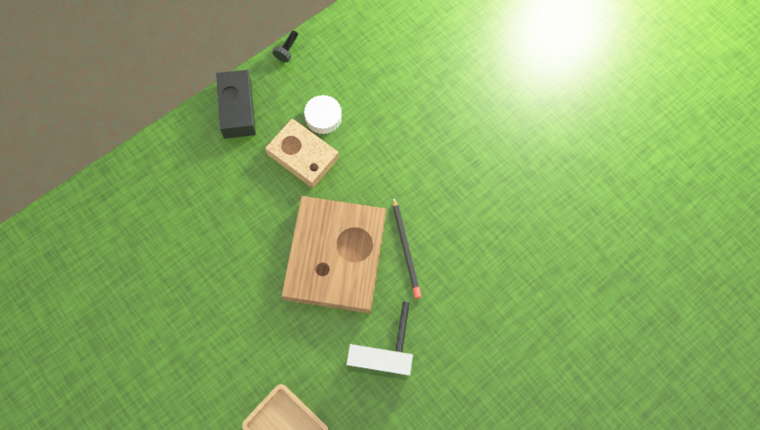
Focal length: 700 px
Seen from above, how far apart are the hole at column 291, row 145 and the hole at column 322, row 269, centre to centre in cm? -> 16
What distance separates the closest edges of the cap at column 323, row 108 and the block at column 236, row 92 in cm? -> 6
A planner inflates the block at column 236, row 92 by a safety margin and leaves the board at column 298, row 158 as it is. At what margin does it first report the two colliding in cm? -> 3
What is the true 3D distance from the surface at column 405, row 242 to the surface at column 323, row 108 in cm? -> 20
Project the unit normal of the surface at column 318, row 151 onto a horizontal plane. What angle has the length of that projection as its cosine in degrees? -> 90
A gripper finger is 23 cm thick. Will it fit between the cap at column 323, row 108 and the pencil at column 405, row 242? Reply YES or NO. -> NO
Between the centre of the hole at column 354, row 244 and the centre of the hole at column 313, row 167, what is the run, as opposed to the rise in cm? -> 11
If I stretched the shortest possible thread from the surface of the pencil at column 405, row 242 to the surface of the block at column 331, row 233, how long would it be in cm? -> 1
